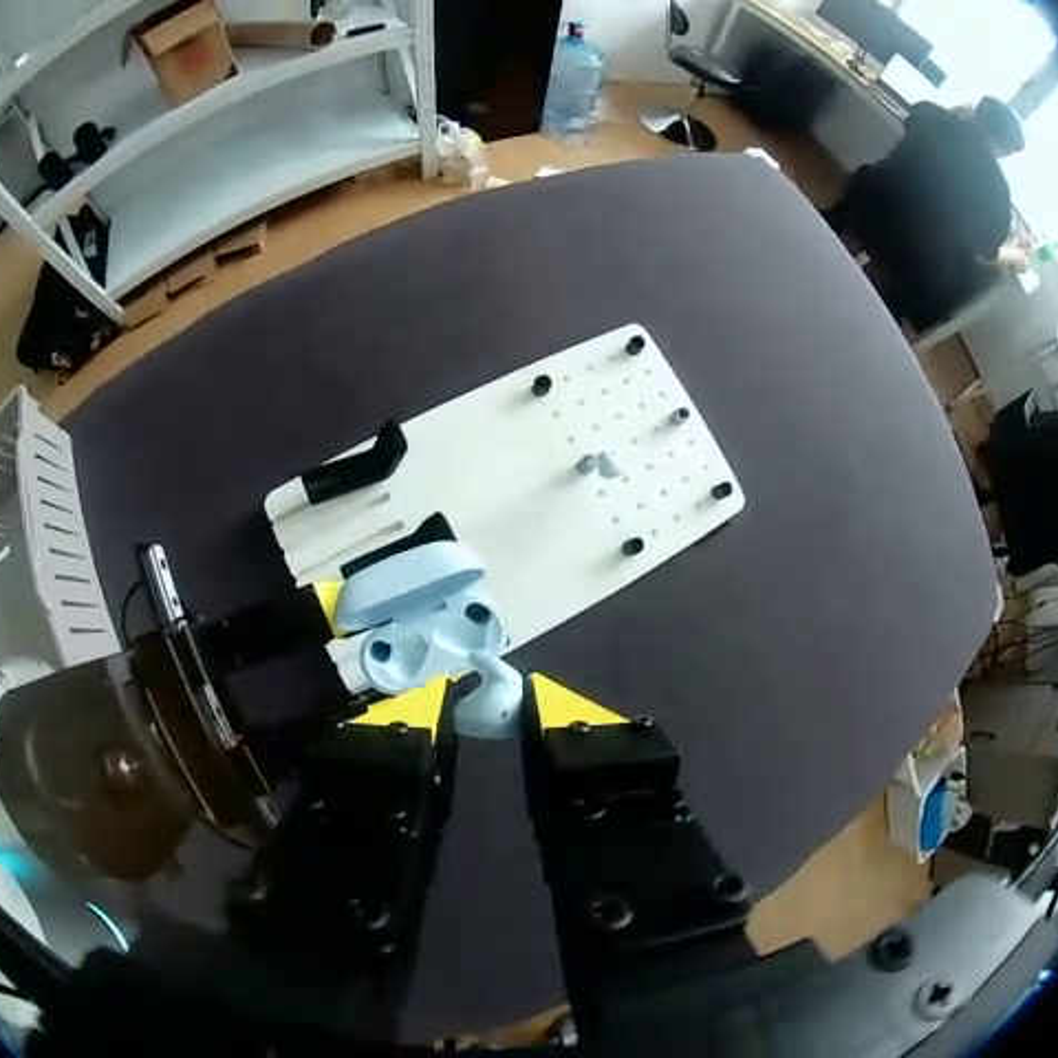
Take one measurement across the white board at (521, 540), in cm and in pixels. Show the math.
Real size ≈ 15.9 cm
Opposite edges: (451, 402), (563, 623)
Size in the image = √((563 − 451)² + (623 − 402)²) = 248 px
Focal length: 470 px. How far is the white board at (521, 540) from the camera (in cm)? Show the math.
Distance from the camera = focal length × real size ÷ size in the image = 470 × 15.9 ÷ 248 = 30.1 cm
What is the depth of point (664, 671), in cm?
28.8
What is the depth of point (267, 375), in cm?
30.1
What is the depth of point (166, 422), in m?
0.288
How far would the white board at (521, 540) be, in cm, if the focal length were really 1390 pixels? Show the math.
Distance from the camera = focal length × real size ÷ size in the image = 1390 × 15.9 ÷ 248 = 89.1 cm
